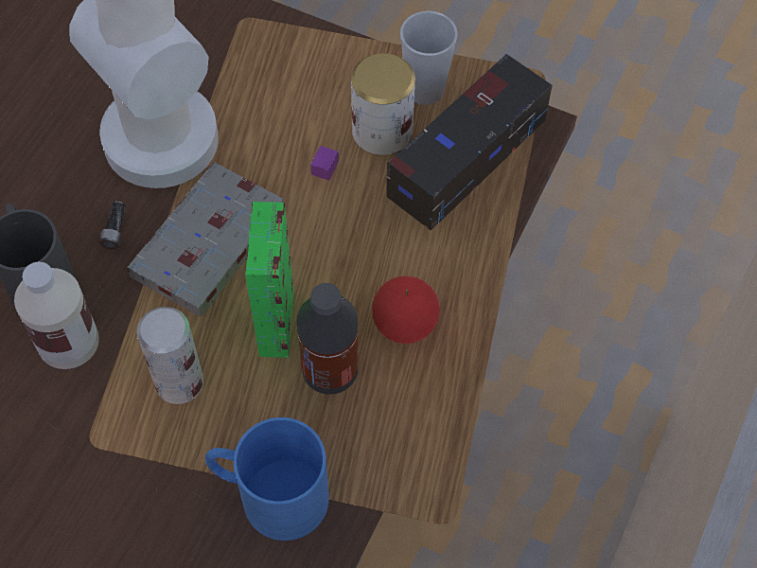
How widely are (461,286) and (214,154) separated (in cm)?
34.4

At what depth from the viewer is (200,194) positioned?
1488 mm

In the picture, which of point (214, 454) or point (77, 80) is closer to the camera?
point (214, 454)

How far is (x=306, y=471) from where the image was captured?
1.343 metres

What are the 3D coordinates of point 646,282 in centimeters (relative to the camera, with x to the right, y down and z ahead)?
(47.3, -0.2, 224.0)

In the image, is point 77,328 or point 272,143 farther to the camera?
point 272,143

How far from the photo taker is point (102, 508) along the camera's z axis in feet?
4.355

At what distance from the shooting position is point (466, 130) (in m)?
1.476

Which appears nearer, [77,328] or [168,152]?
[77,328]

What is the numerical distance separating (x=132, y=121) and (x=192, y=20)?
9.90 inches

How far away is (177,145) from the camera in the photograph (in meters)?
1.506

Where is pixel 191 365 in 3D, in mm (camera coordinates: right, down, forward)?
(-195, 85, 1325)

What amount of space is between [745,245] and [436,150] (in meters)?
1.011

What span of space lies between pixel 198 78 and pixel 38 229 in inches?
9.56

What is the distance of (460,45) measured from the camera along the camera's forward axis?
2495mm

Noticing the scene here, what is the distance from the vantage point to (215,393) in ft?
4.563

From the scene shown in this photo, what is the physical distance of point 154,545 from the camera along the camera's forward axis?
1309 millimetres
